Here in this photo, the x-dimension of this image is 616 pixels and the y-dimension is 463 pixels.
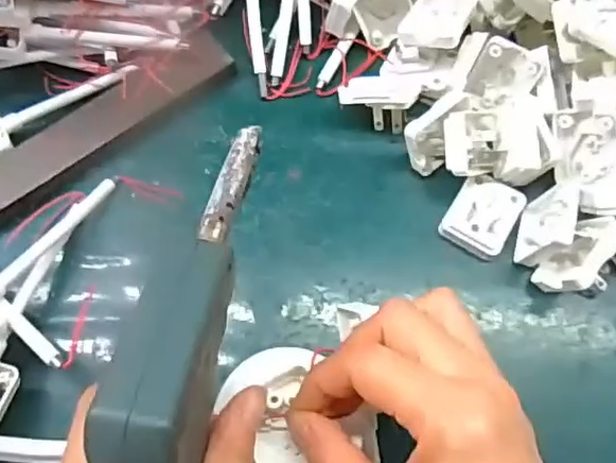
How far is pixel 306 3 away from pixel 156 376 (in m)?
0.306

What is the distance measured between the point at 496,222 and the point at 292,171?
0.424 ft

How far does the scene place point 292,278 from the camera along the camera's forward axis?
14.88 inches

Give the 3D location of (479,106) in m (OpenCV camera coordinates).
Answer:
(0.113, -0.084, 0.415)

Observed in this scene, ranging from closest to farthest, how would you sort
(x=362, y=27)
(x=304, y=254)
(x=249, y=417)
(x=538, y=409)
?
(x=249, y=417), (x=538, y=409), (x=304, y=254), (x=362, y=27)

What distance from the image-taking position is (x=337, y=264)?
381 millimetres

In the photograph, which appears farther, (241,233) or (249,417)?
(241,233)

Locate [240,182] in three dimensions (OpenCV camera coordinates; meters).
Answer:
(-0.031, -0.023, 0.278)

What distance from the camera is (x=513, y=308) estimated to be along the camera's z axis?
1.225 ft

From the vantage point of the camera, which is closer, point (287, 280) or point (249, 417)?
point (249, 417)

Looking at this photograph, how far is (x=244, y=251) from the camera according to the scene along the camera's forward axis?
38.1 centimetres

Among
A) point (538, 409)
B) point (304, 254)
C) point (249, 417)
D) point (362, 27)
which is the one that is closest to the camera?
point (249, 417)

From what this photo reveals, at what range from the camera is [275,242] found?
1.266ft

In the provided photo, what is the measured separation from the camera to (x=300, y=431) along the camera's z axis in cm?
26.1

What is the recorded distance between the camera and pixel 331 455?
25.0 centimetres

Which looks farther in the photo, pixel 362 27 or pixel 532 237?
pixel 362 27

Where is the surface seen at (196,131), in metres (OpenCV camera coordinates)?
(-0.075, -0.068, 0.412)

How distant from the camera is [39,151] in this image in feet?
1.287

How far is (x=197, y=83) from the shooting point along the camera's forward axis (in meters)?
0.414

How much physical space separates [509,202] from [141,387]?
270mm

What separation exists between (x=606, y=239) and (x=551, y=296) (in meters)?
0.048

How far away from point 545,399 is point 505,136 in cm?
15.1

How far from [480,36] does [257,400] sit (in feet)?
0.886
